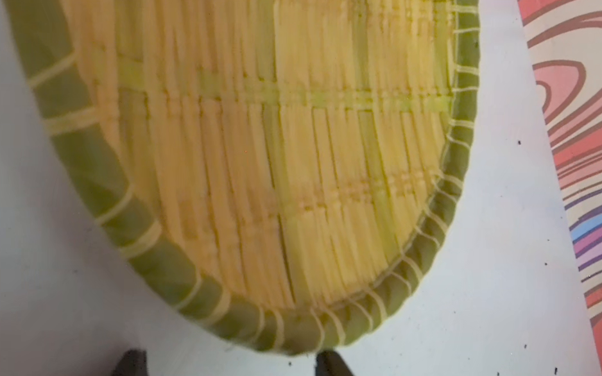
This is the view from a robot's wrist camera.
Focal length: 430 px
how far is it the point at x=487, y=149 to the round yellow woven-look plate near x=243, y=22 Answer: about 20.1 cm
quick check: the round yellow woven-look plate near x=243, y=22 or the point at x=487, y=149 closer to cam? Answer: the round yellow woven-look plate near x=243, y=22
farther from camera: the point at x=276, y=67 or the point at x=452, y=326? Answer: the point at x=452, y=326
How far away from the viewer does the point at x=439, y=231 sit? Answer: about 16.0 cm
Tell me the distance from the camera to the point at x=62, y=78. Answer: about 5.8 cm
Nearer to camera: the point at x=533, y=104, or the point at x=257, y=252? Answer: the point at x=257, y=252
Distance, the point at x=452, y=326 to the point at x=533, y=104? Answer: about 18.3 cm
